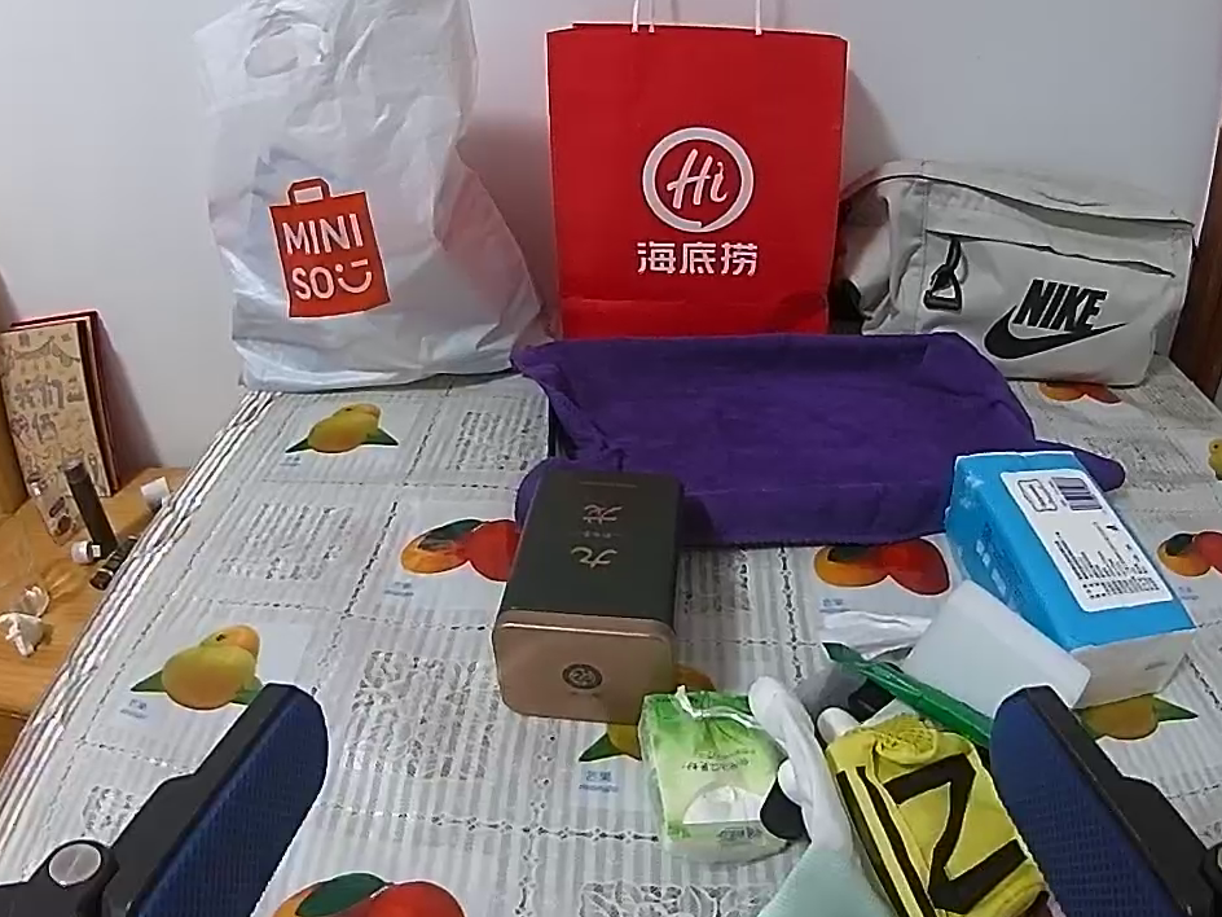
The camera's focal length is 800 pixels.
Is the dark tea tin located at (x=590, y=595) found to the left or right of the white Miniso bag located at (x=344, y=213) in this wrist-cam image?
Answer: right
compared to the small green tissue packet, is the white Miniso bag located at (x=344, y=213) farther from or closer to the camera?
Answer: farther
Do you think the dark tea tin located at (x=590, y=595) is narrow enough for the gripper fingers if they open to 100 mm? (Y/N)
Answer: Y
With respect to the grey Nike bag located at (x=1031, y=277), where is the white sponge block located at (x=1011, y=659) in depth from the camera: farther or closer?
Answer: closer
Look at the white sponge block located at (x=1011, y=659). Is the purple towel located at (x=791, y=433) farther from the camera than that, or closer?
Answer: farther
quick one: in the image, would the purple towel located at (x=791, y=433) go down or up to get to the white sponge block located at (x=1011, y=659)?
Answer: down
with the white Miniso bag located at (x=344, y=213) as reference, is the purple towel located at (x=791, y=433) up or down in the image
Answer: down
